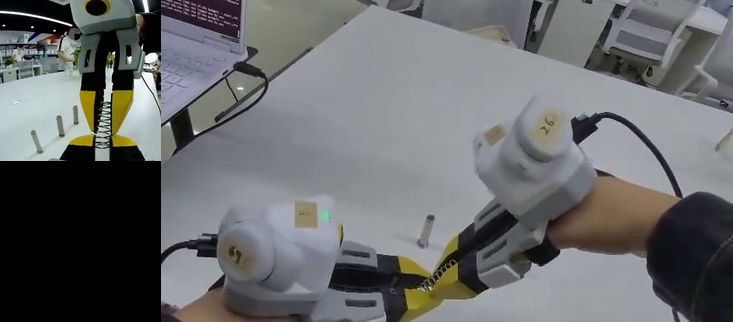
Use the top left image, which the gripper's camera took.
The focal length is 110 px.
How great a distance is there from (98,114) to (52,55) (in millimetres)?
5463

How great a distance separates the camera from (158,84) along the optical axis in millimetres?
2469

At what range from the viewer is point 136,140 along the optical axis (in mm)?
205

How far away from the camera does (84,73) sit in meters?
0.13

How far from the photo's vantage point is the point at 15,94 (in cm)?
57.4

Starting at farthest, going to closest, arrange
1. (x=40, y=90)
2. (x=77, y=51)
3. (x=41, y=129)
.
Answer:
(x=77, y=51)
(x=40, y=90)
(x=41, y=129)

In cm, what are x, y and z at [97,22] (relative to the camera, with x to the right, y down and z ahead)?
(1.8, -7.3, 11.9)

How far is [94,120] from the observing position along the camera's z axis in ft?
0.36

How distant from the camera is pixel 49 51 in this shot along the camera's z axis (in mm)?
5232

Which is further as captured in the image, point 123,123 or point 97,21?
point 123,123

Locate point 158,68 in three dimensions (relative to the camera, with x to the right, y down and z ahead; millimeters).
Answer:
(2124, -362, 2371)

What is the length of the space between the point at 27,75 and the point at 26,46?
2.81 m

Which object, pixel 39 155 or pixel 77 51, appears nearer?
pixel 39 155

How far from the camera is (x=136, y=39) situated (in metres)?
0.11

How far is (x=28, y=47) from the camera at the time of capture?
4879 mm

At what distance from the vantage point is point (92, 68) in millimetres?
127

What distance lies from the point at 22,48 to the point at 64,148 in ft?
18.53

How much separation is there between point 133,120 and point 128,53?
0.888 ft

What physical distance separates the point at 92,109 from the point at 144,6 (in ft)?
10.43

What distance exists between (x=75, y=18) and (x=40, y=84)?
0.76 meters

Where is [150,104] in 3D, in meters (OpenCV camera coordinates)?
(0.305, 0.108, 0.395)

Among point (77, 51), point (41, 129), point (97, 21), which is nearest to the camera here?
point (97, 21)

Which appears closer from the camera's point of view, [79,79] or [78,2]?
[78,2]
